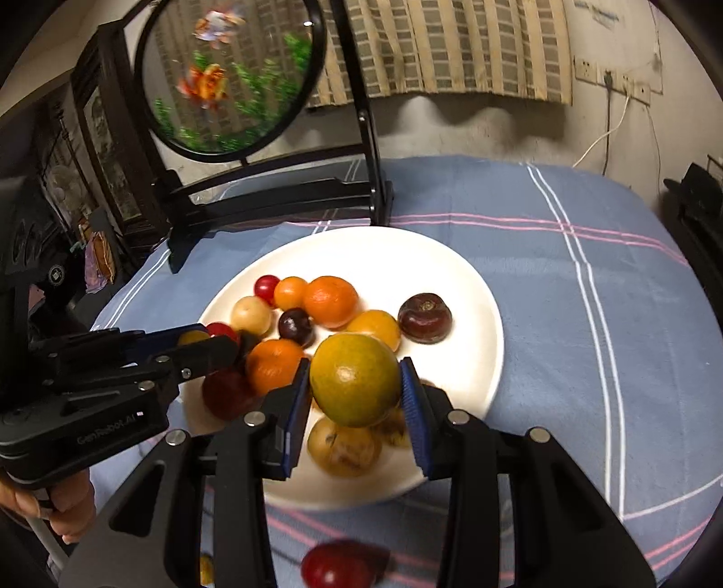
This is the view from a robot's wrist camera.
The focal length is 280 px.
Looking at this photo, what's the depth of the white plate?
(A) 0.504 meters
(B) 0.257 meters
B
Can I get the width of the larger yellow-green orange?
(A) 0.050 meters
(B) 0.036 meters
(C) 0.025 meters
B
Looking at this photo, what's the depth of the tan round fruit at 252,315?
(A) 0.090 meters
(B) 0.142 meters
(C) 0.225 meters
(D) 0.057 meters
C
